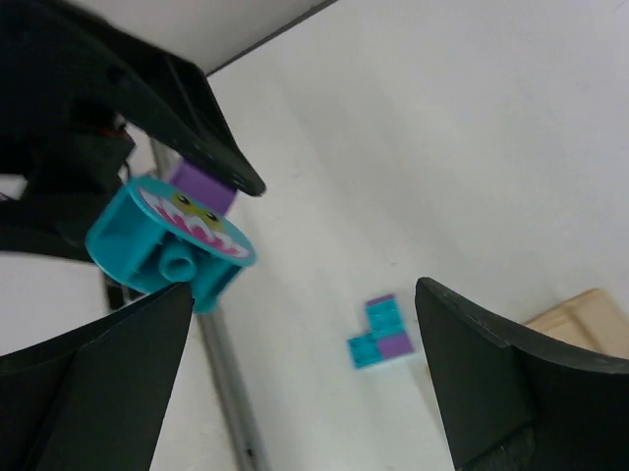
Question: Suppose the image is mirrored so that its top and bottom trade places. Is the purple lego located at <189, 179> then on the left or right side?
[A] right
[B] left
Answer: [B]

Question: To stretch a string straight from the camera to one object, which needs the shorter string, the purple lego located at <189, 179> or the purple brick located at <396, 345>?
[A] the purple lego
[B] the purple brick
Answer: [A]

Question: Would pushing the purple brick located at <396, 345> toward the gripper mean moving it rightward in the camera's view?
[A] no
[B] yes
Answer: [A]

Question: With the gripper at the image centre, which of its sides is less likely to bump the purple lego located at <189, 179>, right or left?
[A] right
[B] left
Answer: [A]

